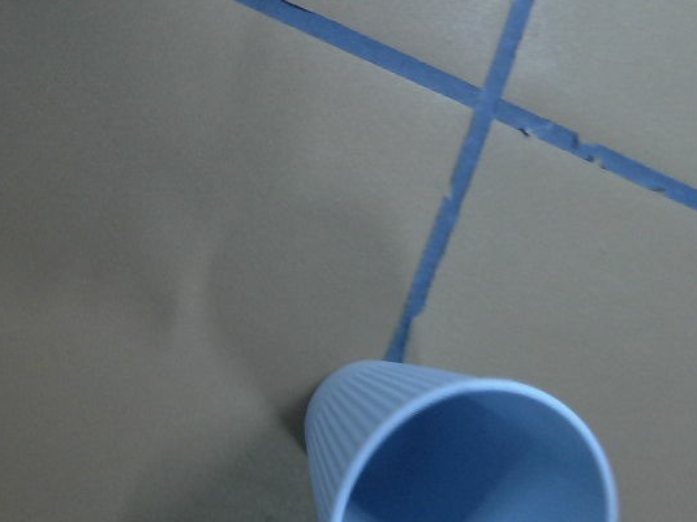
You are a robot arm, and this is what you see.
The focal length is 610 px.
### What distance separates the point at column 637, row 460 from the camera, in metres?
About 0.297 m from the camera.

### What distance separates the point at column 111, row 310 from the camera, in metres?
About 0.238 m from the camera.

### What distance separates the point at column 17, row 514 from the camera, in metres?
About 0.231 m from the camera.

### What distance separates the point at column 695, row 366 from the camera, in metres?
About 0.304 m from the camera.

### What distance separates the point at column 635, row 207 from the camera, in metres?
About 0.294 m from the camera.

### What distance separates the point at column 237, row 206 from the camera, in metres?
About 0.249 m from the camera.

